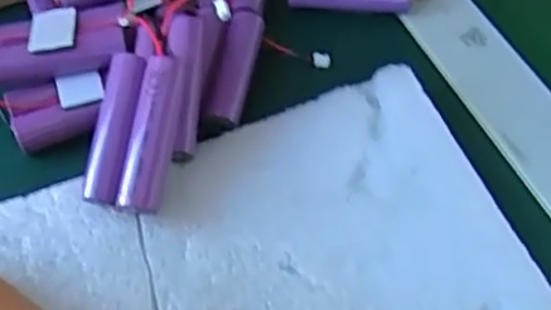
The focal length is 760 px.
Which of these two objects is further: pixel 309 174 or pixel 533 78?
pixel 533 78

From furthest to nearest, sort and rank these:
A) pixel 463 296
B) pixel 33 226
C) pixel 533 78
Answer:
pixel 533 78 > pixel 33 226 > pixel 463 296

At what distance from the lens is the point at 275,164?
339mm

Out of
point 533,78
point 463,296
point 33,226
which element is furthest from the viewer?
point 533,78

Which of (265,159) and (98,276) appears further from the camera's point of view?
(265,159)

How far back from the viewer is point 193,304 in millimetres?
299

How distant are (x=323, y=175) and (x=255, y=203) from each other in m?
0.032

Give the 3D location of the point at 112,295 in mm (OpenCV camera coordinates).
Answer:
(-66, 57, 305)

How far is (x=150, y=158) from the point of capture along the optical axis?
12.38 inches

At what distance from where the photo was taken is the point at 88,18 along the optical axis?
372 millimetres

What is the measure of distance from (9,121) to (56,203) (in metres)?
0.053

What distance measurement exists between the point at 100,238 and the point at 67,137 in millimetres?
64

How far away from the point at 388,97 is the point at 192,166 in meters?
0.097

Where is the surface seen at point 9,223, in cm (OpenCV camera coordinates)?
(-11.6, 3.0, 32.9)

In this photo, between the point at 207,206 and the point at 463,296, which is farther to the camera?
the point at 207,206

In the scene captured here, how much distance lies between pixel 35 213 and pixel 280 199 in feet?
0.352

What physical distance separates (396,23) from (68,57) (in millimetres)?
172

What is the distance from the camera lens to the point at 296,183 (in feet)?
1.084

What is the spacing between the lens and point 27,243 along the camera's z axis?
0.320 m

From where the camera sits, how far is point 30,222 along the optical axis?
1.078 feet

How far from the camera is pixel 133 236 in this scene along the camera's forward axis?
1.040 feet

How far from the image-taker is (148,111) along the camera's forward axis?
31.6 cm

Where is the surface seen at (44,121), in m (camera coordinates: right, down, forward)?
(-0.110, -0.016, 0.359)
